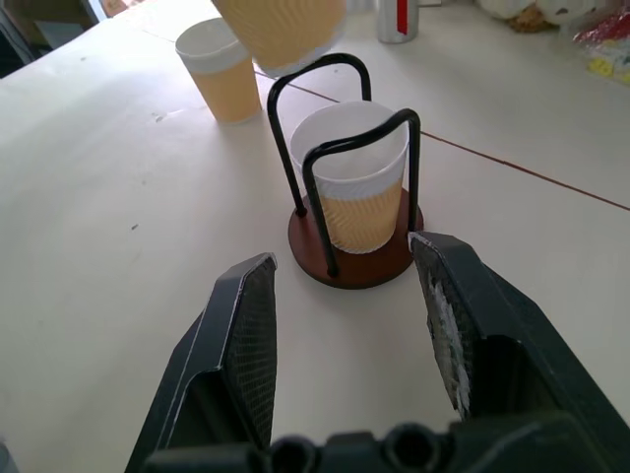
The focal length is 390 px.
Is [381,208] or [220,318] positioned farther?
[381,208]

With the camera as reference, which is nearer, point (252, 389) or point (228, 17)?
point (252, 389)

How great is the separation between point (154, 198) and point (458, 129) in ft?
0.93

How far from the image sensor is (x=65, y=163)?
15.71 inches

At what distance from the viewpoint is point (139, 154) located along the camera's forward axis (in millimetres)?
394

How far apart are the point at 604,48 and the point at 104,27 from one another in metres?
0.68

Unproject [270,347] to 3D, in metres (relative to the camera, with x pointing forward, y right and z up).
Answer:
(0.086, -0.009, -0.025)

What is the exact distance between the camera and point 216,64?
36.8 cm

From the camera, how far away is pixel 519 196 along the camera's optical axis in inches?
11.88

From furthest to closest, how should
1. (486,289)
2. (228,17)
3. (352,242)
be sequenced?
(352,242)
(228,17)
(486,289)

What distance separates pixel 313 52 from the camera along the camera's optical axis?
0.20m

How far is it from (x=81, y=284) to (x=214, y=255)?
0.348 ft

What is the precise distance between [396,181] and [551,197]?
15.4 centimetres

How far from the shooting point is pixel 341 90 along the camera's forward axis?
16.48 inches

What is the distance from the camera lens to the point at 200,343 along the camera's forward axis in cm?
6.7

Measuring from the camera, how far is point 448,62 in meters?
0.42

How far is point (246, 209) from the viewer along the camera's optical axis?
0.33 m

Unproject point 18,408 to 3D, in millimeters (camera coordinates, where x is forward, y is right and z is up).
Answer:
(245, -187, -111)

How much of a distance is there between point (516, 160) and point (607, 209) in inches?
3.00

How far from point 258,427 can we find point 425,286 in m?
0.05

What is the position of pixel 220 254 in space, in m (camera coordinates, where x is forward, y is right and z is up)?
(0.301, -0.069, -0.015)

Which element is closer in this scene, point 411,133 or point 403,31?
point 411,133

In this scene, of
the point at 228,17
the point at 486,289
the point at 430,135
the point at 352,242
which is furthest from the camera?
the point at 430,135
